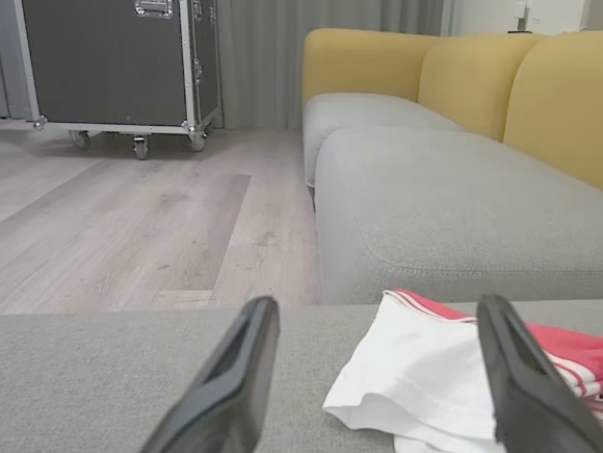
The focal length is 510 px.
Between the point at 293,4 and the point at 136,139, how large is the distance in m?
1.487

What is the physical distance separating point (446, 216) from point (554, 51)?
92.2 centimetres

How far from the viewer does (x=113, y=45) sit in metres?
2.426

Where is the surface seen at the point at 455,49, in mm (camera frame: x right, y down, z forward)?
(647, -737, 2120)

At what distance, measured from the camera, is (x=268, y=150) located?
2.896 meters

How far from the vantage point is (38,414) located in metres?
0.303

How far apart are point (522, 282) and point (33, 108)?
244.1cm

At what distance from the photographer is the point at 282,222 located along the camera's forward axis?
1.789 metres

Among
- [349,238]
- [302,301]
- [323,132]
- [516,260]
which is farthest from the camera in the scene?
[323,132]

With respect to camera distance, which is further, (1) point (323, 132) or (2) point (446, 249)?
(1) point (323, 132)

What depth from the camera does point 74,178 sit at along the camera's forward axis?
2243 millimetres

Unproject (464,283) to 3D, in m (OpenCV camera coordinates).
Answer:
(0.206, 0.072, 0.622)

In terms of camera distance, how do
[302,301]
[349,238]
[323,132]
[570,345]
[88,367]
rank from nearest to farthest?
[570,345], [88,367], [349,238], [302,301], [323,132]

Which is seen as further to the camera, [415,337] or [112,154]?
[112,154]

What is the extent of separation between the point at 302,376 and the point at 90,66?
2442 mm

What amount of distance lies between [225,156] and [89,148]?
68.9 cm

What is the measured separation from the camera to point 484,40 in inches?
74.95

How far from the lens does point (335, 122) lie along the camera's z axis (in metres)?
1.769

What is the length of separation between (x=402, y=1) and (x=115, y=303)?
294.1cm

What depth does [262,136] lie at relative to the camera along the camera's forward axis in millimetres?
3247

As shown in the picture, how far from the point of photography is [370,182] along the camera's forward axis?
0.939m

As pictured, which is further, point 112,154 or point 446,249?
point 112,154

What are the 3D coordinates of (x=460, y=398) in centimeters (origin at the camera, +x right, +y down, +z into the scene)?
(8.9, 9.7, 27.2)
